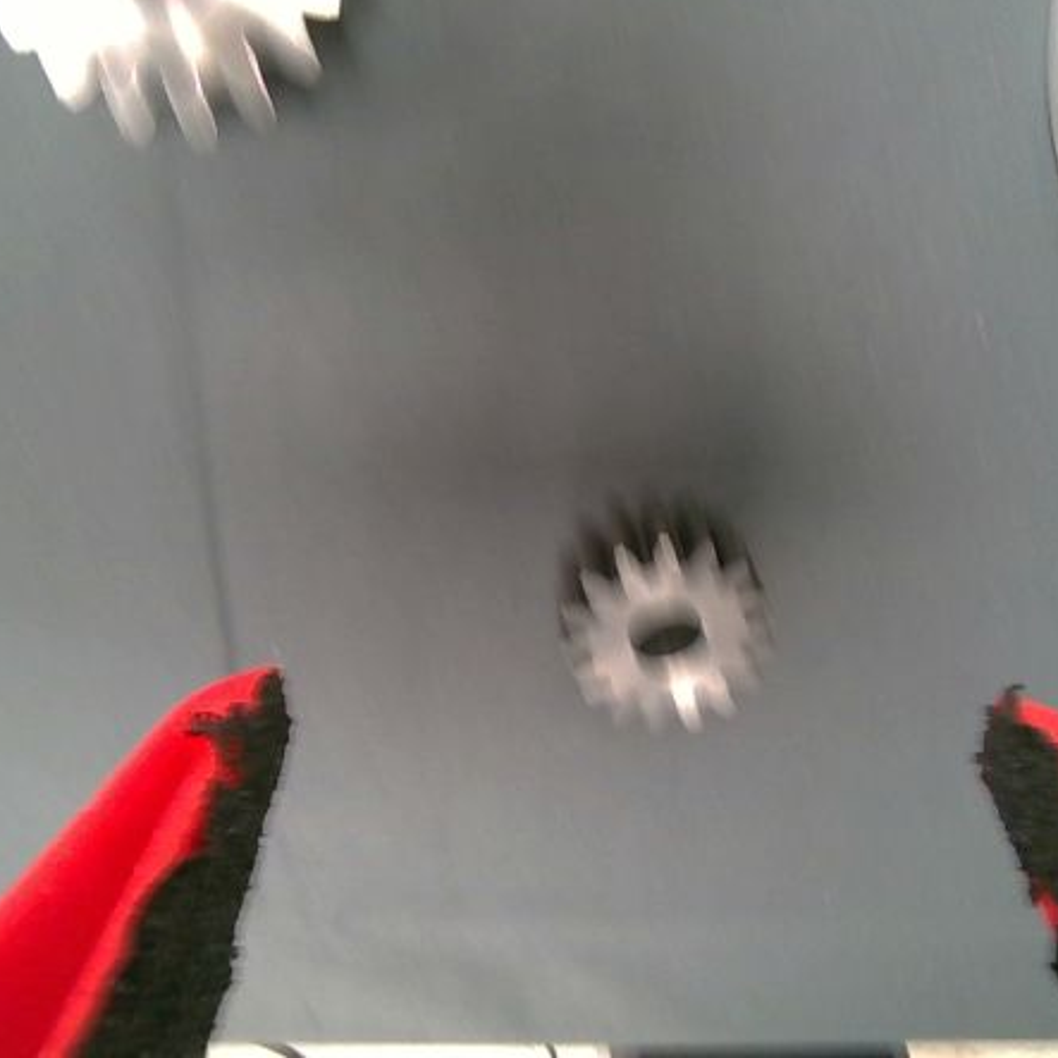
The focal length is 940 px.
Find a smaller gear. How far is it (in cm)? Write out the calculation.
Position in the image: (665, 593)
Edge pixels: (567, 633), (761, 606)
Size in pixels = √((761 - 567)² + (633 - 606)²) = 196 px
Real size ≈ 4.5 cm
Distance = focal length × real size / size in pixels = 940 × 4.5 / 196 = 21.6 cm
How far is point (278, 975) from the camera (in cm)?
27.1
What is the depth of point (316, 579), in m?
0.208
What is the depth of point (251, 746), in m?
0.085
